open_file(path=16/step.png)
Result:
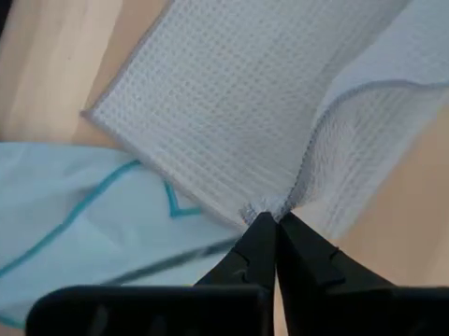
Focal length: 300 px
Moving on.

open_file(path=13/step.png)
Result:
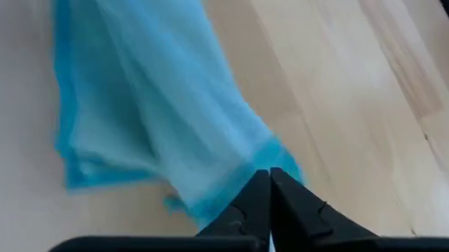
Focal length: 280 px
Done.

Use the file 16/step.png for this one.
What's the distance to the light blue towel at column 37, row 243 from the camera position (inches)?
10.3
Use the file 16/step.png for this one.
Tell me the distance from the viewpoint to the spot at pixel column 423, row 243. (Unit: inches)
9.2
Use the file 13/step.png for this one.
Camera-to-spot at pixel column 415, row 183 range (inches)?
7.9
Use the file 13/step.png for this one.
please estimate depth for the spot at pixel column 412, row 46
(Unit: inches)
9.4
